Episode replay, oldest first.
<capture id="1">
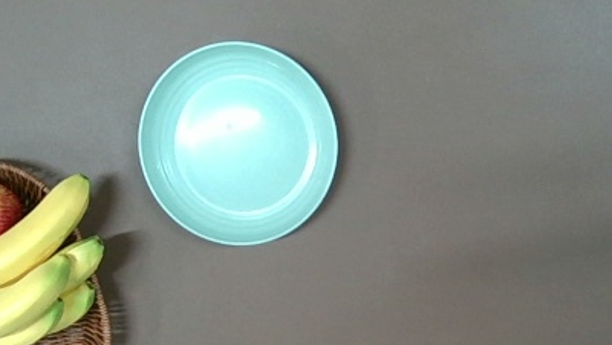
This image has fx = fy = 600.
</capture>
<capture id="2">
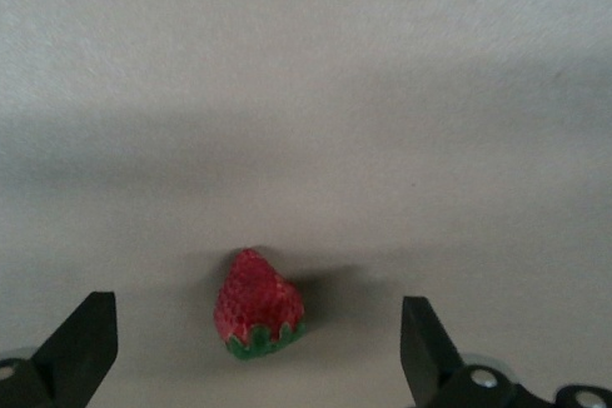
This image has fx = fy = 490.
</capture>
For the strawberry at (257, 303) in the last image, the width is 1.2in.
